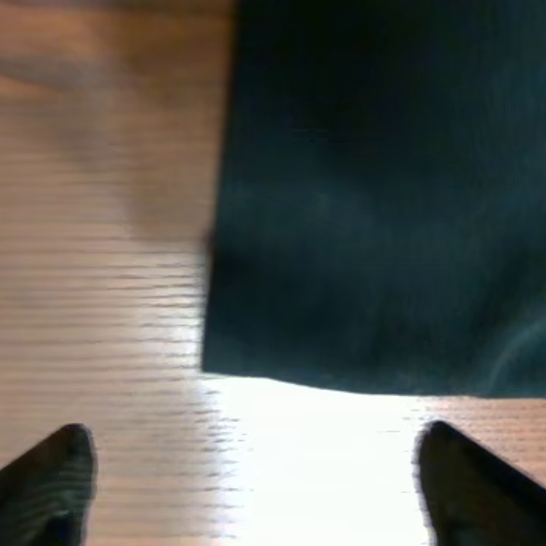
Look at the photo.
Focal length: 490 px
Aligning with the navy garment at (476, 234). Lateral correction? Vertical correction, in m? A rough figure will do. Answer: Right 0.06 meters and up 0.02 meters
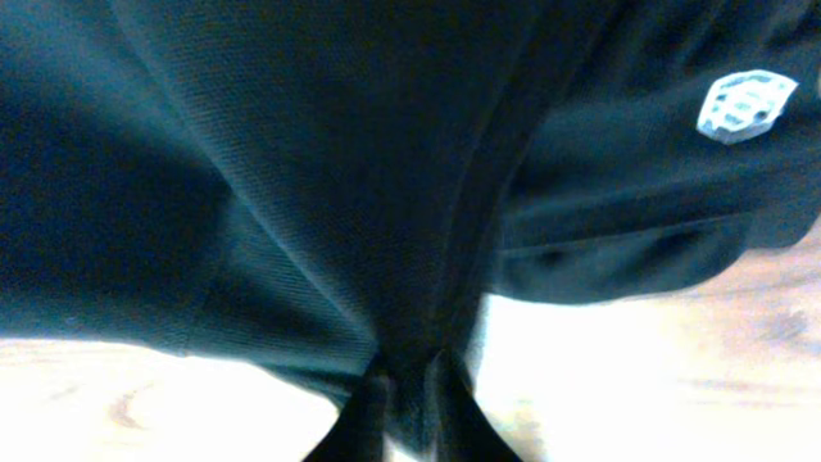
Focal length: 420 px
Aligning with the white logo at (748, 95). Lateral correction? Vertical correction, in m? A rough figure will do. Answer: Right 0.11 meters and up 0.06 meters
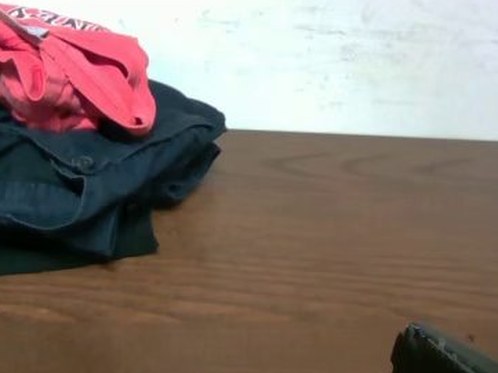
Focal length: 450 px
Aligning with the red shirt at (58, 67). Lateral correction? Vertical correction, in m? A rough figure will do. Answer: Left 0.09 meters and up 0.01 meters
